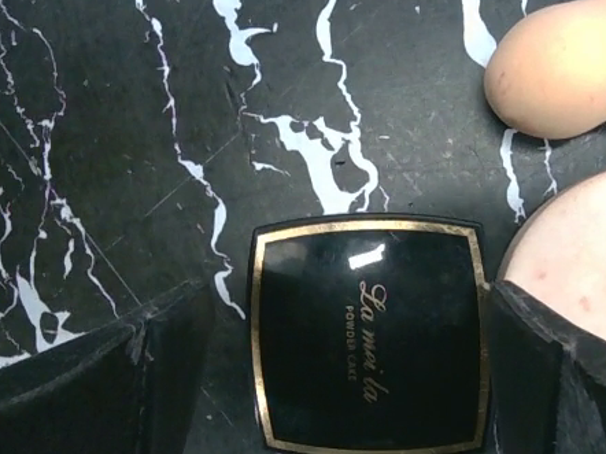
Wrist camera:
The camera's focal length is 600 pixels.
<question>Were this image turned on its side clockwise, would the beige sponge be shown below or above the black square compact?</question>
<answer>Below.</answer>
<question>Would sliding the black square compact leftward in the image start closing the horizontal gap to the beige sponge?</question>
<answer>No.</answer>
